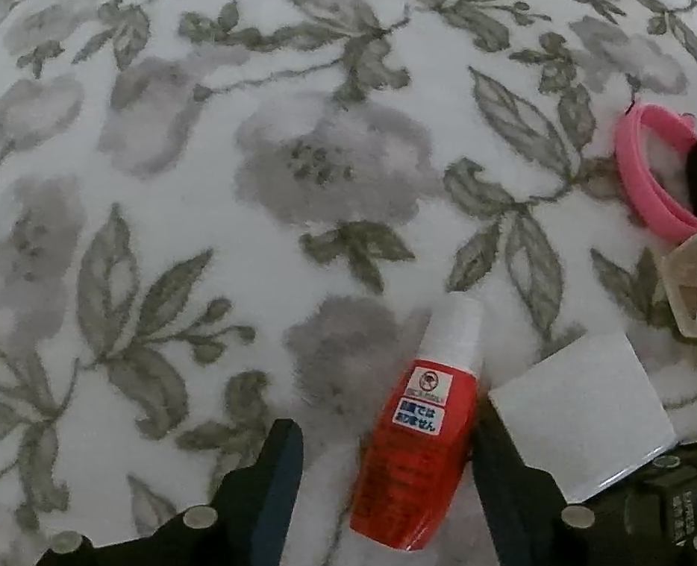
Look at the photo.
The camera is separated from the flower-printed bed cover near [162, 174] by 159 millimetres.
The distance between the camera and the white card-like box near [583, 410] comes out to 108 millimetres.
Of the small red bottle near [413, 458] and point [408, 56], the one farther from the camera is point [408, 56].
Measured from the camera, the farther of point [334, 290] and point [360, 500] is point [334, 290].
